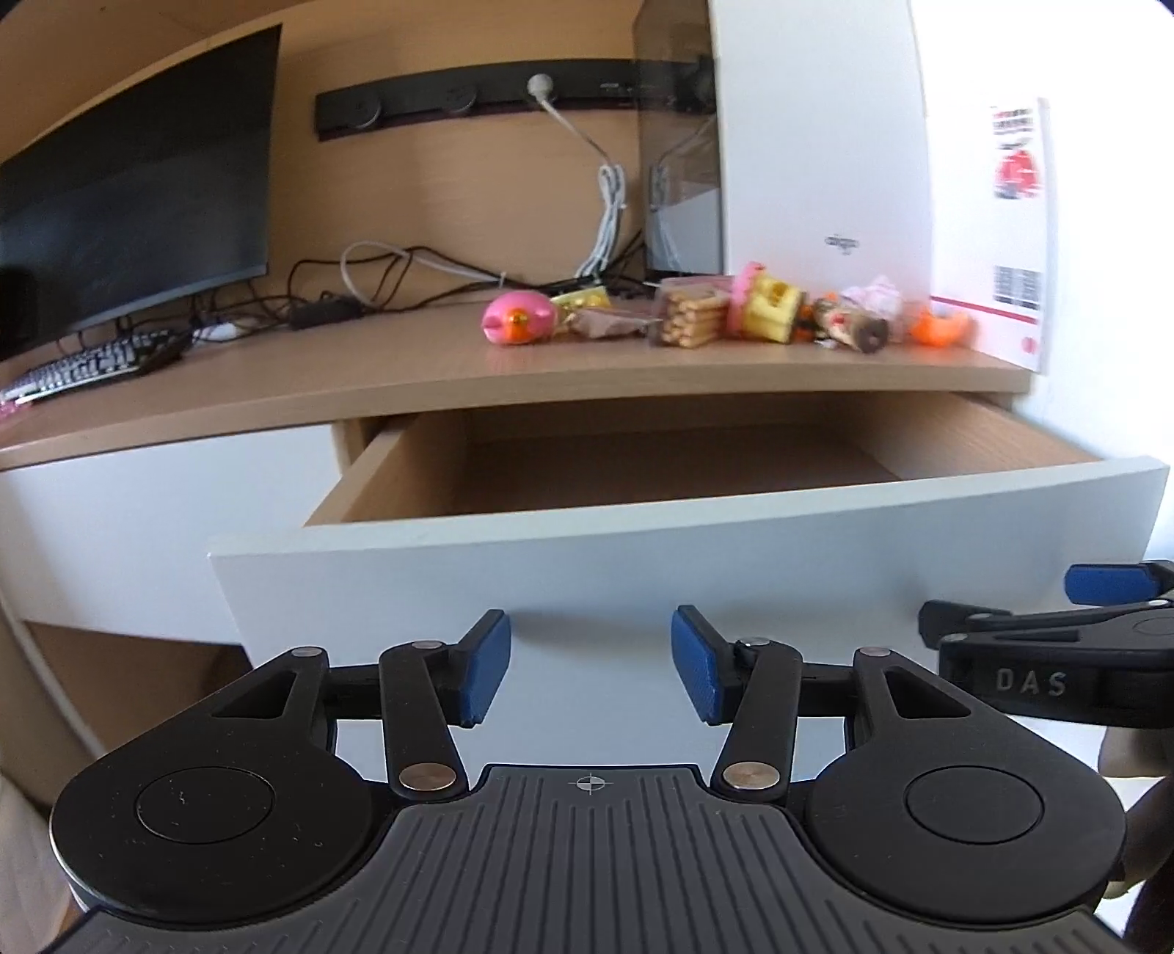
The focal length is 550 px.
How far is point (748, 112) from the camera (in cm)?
35.3
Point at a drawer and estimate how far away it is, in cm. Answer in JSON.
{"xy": [808, 521], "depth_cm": 13.6}
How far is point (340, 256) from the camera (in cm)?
75.2
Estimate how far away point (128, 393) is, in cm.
37.9
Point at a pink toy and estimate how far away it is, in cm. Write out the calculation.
Pixel: (515, 316)
Endpoints: (483, 318), (557, 318)
Size in pixels = 557 − 483 = 74 px
Actual size ≈ 5.0 cm
Distance from the camera = focal length × actual size / size in pixels = 550 × 5.0 / 74 = 37.2 cm
